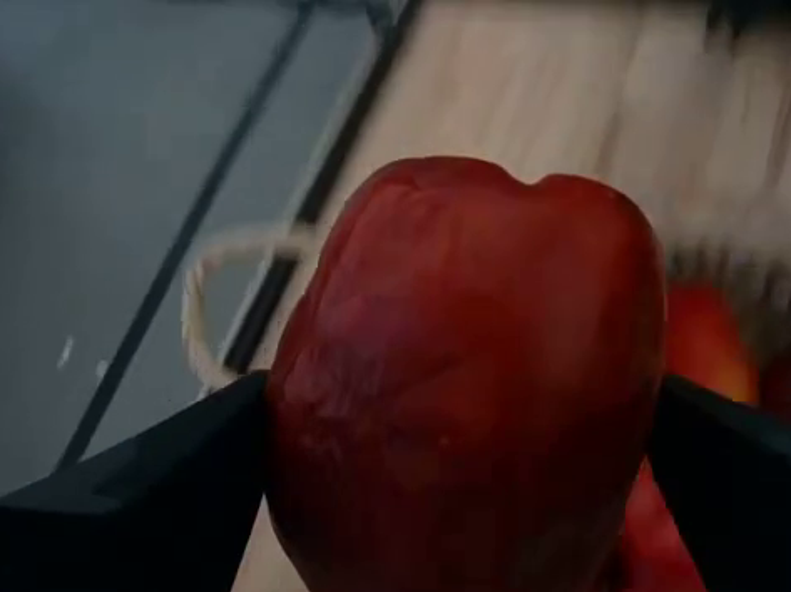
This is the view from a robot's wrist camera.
<question>How far is the apple at (x=460, y=377) from where the picture was taken? A rough figure will do. Spell it out.</question>
<answer>three inches</answer>
